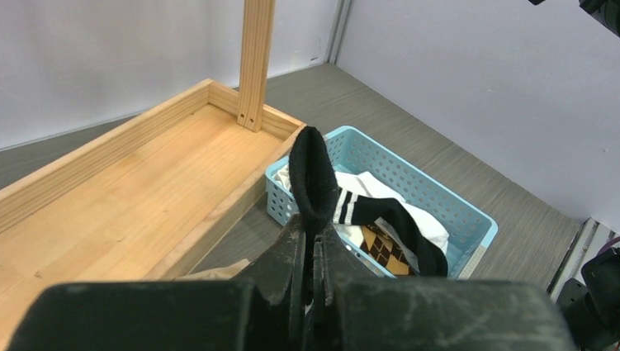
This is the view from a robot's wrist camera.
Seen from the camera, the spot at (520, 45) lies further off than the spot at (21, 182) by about 231 millimetres.
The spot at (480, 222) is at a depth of 531 millimetres.
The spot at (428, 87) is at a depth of 842 millimetres.
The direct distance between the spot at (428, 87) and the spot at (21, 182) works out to 784 millimetres.
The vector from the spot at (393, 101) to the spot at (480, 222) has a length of 453 millimetres.
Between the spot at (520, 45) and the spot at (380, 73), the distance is 328 millimetres.
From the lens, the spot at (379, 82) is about 924 millimetres away.
